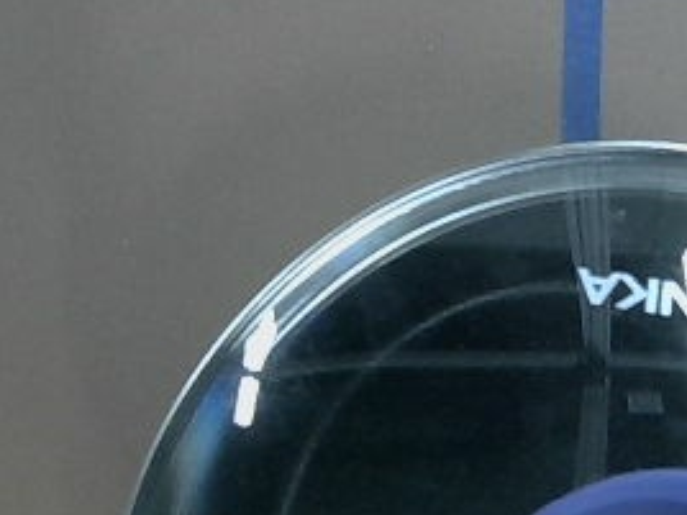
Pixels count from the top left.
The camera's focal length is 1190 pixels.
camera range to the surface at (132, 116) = 314 millimeters.
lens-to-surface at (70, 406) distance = 306 millimeters.
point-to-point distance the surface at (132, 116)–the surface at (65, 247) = 37 millimeters.
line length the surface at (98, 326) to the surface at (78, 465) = 34 millimeters.
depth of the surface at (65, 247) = 311 millimeters.
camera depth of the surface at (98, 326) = 308 millimeters.
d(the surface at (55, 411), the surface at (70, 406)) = 4 millimeters.
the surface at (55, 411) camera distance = 306 millimeters.
